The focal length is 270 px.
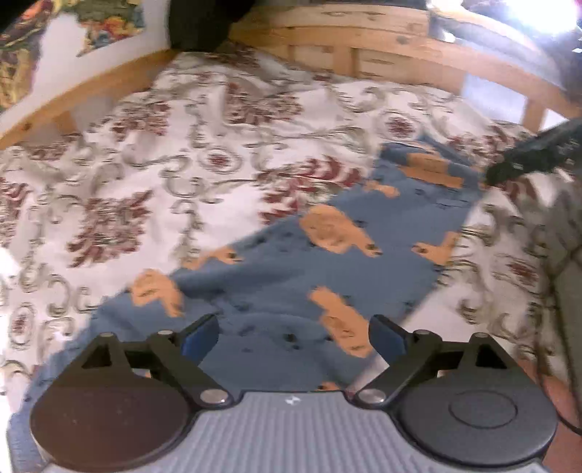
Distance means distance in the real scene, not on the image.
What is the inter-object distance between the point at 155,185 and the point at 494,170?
1.440 feet

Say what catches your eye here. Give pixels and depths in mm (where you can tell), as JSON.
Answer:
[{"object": "grey fabric mass", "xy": [567, 254]}, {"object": "floral bedspread", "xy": [182, 174], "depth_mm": 385}]

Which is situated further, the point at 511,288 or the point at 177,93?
the point at 177,93

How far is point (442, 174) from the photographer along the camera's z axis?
297 millimetres

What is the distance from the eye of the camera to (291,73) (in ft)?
1.885

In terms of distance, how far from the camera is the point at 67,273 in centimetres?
26.8

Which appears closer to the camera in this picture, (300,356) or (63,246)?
(300,356)

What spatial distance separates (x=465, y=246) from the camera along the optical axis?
9.41 inches

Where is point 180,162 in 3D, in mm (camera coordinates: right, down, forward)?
(-195, -155, 415)

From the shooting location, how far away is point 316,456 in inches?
1.55

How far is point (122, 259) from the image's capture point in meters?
0.280

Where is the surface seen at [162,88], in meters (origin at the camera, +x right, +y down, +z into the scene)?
(-0.321, -0.399, 0.513)

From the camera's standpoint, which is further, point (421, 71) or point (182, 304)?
point (421, 71)

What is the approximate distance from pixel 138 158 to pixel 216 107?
18.4cm

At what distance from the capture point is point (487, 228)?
0.241 meters

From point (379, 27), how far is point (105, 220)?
65.7 centimetres

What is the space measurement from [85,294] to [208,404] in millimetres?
297

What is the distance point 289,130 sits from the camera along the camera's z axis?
1.463ft
